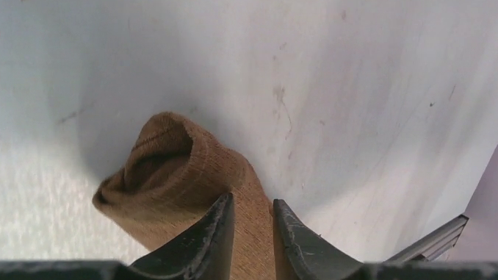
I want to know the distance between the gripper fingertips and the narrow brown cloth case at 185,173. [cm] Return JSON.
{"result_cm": 3.4}
